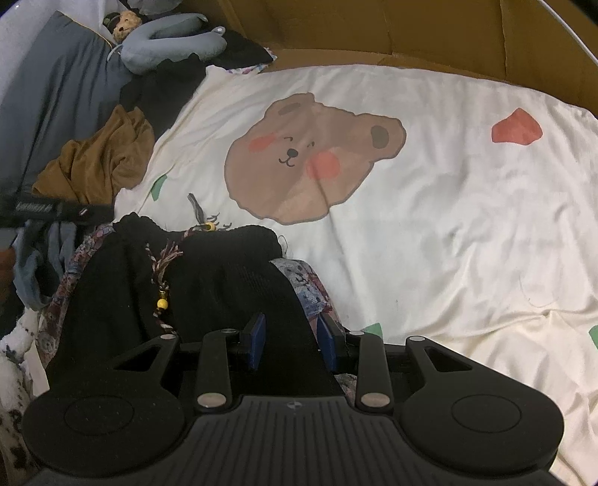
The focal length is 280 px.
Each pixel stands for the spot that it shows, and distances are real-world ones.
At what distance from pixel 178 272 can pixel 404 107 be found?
327mm

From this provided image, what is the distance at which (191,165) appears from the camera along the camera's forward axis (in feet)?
1.315

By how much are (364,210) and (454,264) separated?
97 mm

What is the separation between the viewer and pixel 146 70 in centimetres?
49.9

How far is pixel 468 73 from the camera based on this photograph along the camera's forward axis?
32.4 centimetres

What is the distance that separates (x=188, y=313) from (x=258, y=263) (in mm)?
75

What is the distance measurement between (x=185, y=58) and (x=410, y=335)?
0.674 metres

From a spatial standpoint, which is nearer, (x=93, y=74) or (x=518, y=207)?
(x=518, y=207)

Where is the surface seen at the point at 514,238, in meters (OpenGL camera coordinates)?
(0.186, 0.006, -0.185)

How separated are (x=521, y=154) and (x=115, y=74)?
0.861 m

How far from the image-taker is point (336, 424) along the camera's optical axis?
49mm

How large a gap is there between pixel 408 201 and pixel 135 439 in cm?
25.6

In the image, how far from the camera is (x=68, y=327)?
0.263 meters

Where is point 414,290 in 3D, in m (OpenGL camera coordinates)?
(0.090, -0.037, -0.201)

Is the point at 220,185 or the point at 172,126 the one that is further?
the point at 172,126

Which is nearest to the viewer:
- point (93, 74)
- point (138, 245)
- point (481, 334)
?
point (481, 334)

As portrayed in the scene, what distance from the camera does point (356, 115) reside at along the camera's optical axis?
0.326m

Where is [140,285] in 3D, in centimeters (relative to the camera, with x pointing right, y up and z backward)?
(-16.8, -4.4, -25.7)

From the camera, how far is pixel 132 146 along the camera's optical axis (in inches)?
17.87

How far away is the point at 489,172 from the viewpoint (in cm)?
22.2

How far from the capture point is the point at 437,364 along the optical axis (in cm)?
7.6

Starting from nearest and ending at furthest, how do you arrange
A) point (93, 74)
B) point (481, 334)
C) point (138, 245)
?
1. point (481, 334)
2. point (138, 245)
3. point (93, 74)

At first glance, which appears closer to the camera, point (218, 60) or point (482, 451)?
point (482, 451)
